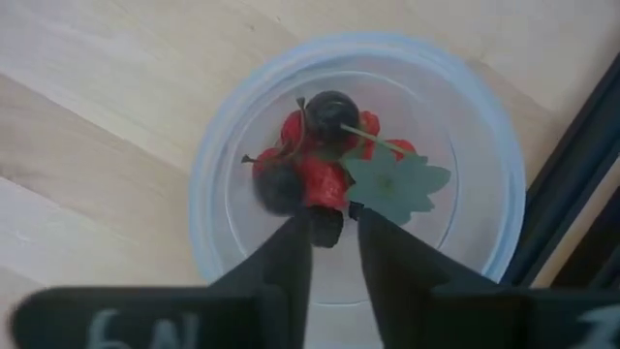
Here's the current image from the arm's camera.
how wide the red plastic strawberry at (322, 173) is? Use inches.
Side to side, the width of the red plastic strawberry at (322, 173) is about 0.7 in.

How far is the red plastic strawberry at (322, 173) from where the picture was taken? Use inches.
Seen from the camera, the red plastic strawberry at (322, 173) lies at a depth of 5.2 in.

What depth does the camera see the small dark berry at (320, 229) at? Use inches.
The estimated depth of the small dark berry at (320, 229) from the camera is 5.4 in.

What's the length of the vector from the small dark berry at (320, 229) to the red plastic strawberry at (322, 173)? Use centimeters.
The vector from the small dark berry at (320, 229) to the red plastic strawberry at (322, 173) has a length of 2.5 cm.

